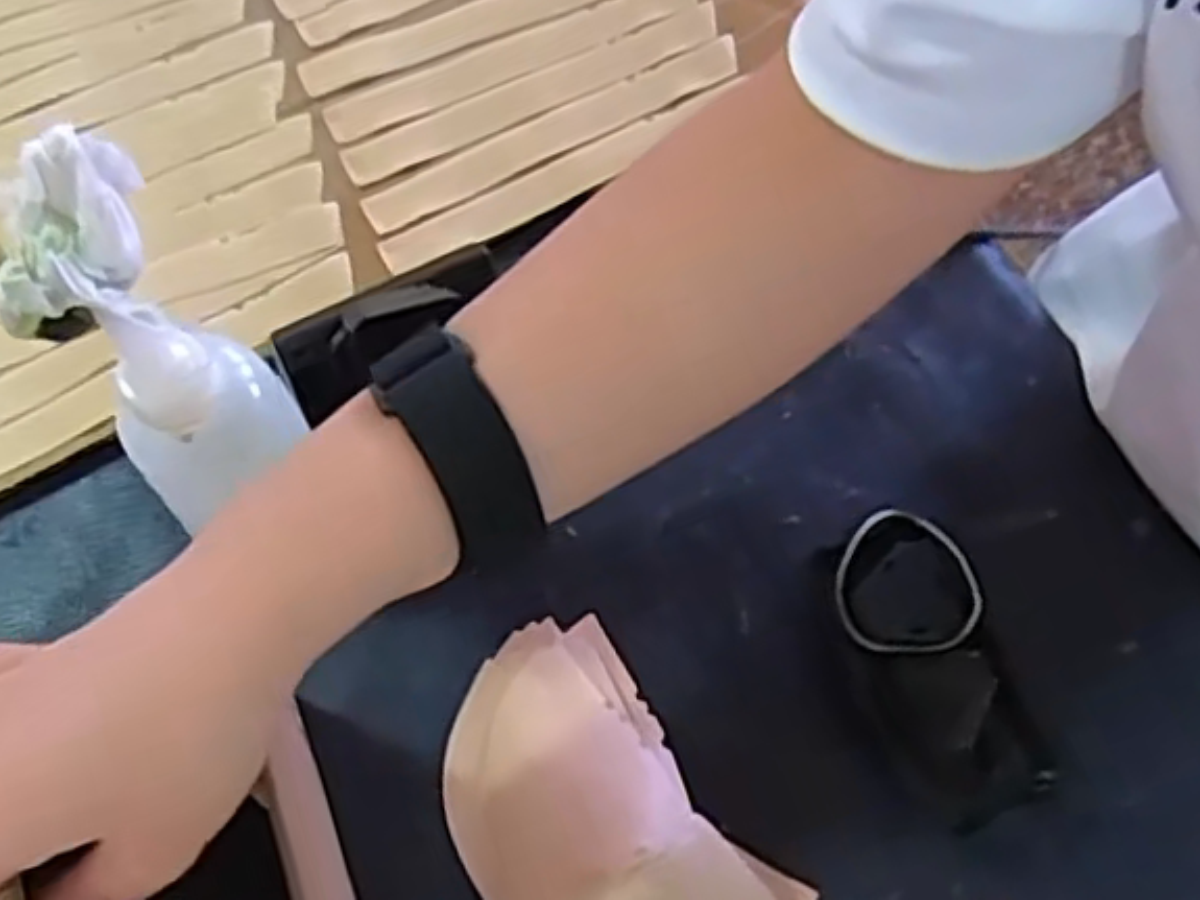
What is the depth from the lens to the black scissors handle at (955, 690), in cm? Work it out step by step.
Opposite edges: (868, 515), (995, 818)
True size parallel to the image plane ~ 12.0 cm
Size in the image = sqrt((995 - 868)**2 + (818 - 515)**2) = 329 px
Focal length ~ 1170 px
Distance = focal length * true size / size in the image = 1170 * 12.0 / 329 = 42.7 cm
